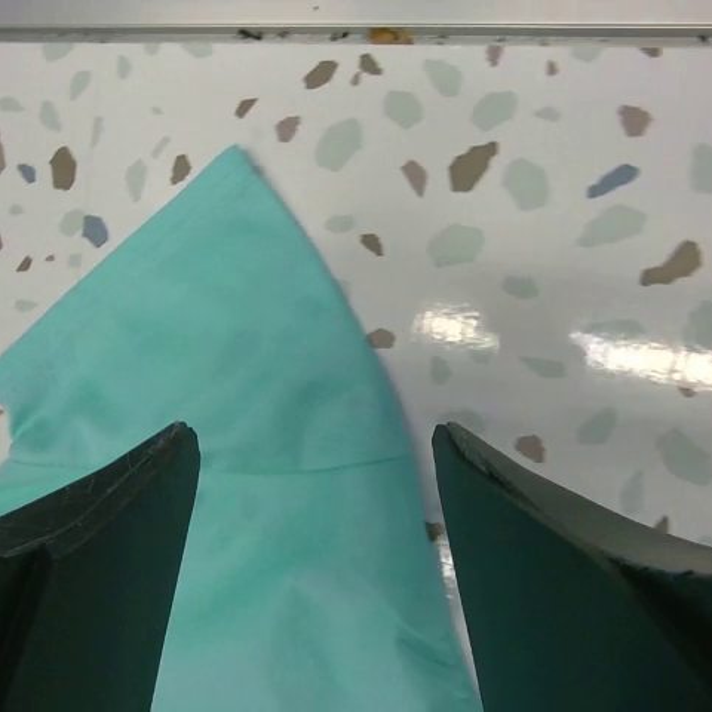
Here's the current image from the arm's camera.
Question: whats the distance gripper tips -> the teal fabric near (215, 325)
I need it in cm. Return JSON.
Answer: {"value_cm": 11}

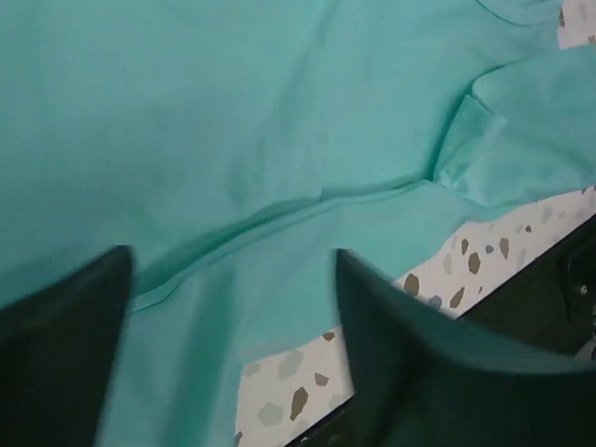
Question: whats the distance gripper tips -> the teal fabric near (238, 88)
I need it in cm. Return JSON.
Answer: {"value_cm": 11}

